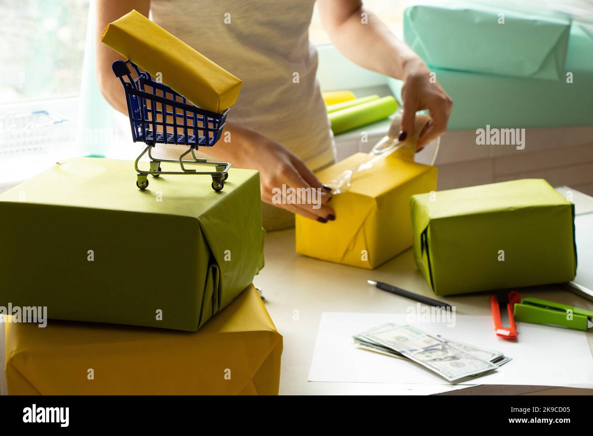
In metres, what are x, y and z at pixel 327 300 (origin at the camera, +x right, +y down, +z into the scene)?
(0.05, 0.14, 1.10)

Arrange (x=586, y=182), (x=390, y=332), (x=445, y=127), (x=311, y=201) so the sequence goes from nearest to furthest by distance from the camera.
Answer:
(x=390, y=332)
(x=311, y=201)
(x=445, y=127)
(x=586, y=182)

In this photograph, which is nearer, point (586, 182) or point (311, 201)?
point (311, 201)

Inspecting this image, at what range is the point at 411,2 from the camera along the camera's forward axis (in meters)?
2.19

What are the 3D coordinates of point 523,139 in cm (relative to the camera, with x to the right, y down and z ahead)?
(82, -28, 234)

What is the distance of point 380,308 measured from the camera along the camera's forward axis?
42.0 inches

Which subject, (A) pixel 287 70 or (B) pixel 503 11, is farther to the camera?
(B) pixel 503 11

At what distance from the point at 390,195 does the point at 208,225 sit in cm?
54

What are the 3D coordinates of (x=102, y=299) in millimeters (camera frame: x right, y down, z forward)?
(-230, 97, 774)

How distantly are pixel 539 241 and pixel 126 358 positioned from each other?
0.70 m

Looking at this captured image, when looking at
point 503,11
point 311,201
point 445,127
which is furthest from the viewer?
point 503,11

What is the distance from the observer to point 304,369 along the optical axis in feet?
2.98

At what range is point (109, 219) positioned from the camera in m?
0.75

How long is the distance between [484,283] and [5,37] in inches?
64.1

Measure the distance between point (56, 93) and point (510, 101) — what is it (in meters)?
1.54

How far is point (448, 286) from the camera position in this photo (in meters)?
1.10

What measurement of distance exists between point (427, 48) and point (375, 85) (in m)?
0.48

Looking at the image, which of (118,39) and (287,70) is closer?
(118,39)

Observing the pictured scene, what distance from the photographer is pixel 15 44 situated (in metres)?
2.00

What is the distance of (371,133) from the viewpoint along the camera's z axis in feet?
7.28

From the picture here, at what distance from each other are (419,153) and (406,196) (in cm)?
114

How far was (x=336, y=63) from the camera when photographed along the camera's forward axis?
2584 millimetres

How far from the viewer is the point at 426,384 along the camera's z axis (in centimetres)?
86
